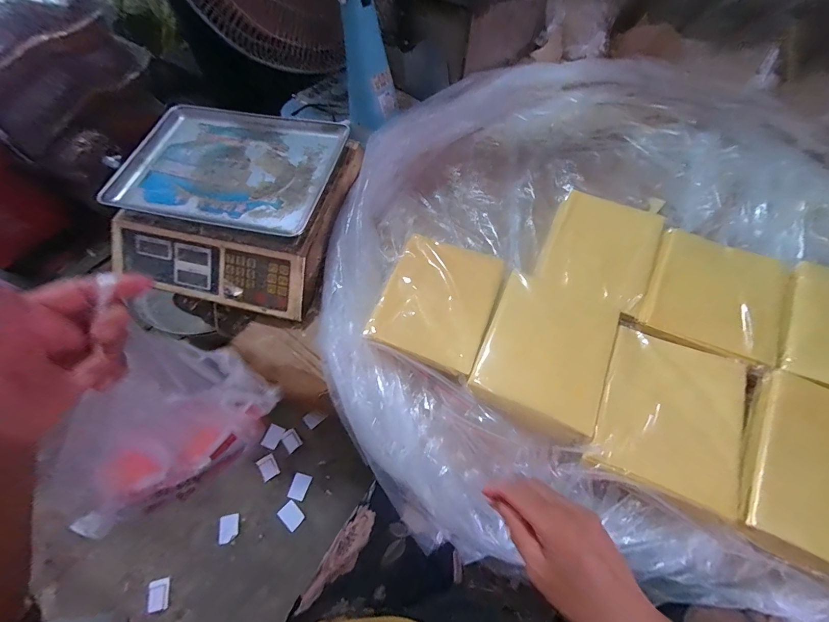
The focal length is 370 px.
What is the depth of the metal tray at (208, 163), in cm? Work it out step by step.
Opposite edges: (98, 201), (349, 129)
True span ≈ 41.2 cm
Apparent span = √((349 − 98)² + (201 − 129)²) = 261 px
Distance = focal length × true span ÷ apparent span = 370 × 41.2 ÷ 261 = 58.4 cm
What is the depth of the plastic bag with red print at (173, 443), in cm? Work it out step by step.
Opposite edges: (225, 349), (88, 538)
True span ≈ 25.8 cm
Apparent span = √((225 − 88)² + (538 − 349)²) = 233 px
Distance = focal length × true span ÷ apparent span = 370 × 25.8 ÷ 233 = 41.0 cm
